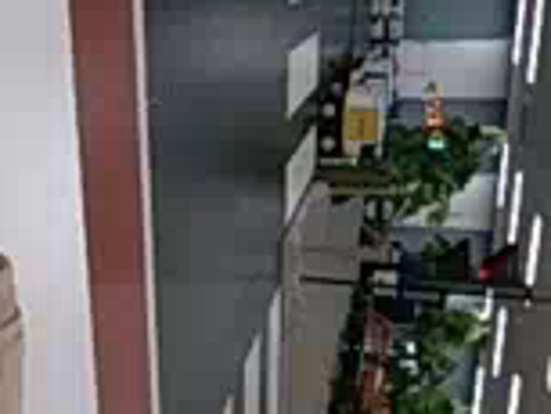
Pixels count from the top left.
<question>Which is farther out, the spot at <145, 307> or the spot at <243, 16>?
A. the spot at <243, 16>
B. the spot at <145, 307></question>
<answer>A. the spot at <243, 16></answer>
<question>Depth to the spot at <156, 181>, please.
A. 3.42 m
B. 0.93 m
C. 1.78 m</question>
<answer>A. 3.42 m</answer>
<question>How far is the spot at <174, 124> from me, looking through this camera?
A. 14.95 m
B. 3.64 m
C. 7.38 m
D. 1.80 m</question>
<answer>B. 3.64 m</answer>
